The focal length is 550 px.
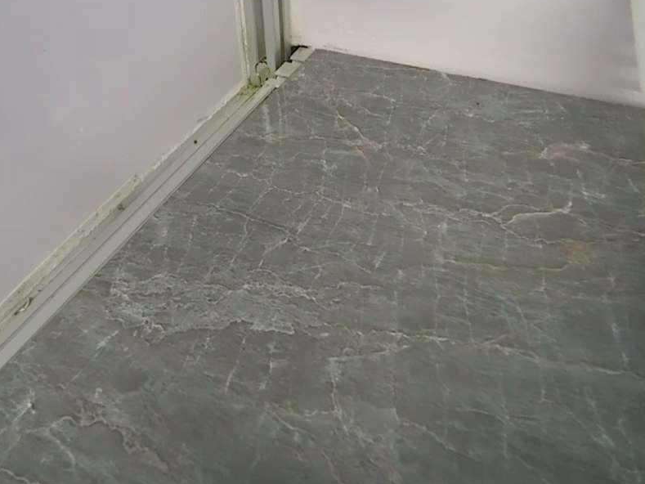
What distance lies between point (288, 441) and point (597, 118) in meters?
0.292

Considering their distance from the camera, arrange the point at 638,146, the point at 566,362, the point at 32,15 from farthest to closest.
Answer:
the point at 638,146 → the point at 32,15 → the point at 566,362

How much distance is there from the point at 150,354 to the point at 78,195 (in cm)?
14.7

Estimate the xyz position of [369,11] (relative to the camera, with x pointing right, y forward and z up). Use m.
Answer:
(0.038, 0.458, 0.181)

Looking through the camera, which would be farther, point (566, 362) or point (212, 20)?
point (212, 20)

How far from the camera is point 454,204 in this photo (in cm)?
31.7

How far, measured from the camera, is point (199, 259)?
290mm

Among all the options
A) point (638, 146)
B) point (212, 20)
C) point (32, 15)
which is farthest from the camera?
point (212, 20)

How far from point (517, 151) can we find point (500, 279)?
107 mm

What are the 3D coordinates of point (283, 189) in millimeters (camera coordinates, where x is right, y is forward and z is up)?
(-24, 331, 30)

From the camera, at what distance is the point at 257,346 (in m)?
0.251

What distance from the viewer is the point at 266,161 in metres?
0.351

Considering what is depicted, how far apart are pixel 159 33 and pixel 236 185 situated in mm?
129

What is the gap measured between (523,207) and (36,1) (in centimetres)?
28.6

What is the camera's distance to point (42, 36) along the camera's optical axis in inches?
11.47

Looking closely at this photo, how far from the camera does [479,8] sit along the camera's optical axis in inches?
16.54

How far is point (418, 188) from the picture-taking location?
1.073 feet

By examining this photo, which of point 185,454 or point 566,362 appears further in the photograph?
point 566,362

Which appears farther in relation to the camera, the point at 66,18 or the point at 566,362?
the point at 66,18

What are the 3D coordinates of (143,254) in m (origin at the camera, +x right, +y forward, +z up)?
(-0.097, 0.293, -0.006)

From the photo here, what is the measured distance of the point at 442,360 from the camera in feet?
0.800

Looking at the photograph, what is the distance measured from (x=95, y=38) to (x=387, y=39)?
242mm

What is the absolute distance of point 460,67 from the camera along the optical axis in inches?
17.71
